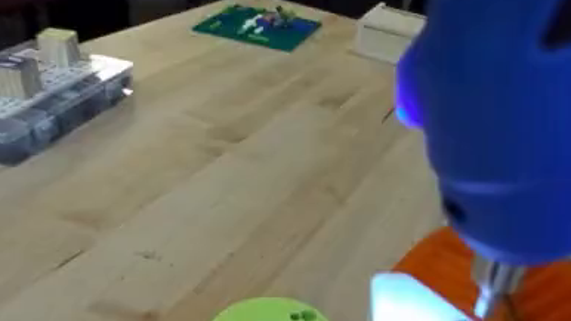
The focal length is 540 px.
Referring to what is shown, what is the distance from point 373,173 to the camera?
1.759ft

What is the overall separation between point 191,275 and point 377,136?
29.5cm

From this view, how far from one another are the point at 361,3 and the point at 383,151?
1.449 m

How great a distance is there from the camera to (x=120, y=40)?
0.799 meters

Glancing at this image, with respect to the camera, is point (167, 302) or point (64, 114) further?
point (64, 114)

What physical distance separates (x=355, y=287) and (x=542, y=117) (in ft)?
1.100

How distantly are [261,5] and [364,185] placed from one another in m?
0.597

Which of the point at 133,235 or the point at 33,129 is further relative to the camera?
the point at 33,129

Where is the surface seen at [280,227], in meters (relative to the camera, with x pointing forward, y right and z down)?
(0.452, -0.004, 0.056)

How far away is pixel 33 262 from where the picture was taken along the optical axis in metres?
0.400

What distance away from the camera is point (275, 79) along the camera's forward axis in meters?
0.728

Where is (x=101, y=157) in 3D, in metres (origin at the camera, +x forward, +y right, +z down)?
(0.530, -0.170, -0.002)

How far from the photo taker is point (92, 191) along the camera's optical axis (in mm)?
481

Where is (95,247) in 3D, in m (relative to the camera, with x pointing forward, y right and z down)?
(0.418, -0.141, 0.066)

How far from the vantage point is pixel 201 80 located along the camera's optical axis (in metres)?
0.704

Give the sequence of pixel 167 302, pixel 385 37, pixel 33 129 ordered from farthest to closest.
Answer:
pixel 385 37, pixel 33 129, pixel 167 302

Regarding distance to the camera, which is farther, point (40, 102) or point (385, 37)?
point (385, 37)

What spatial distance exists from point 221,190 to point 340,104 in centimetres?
24.0

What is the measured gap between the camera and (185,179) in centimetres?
50.6

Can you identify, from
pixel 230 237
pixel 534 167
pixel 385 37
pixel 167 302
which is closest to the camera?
pixel 534 167

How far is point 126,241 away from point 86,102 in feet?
0.698

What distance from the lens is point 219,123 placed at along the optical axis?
607 mm

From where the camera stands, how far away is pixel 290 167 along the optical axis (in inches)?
21.12
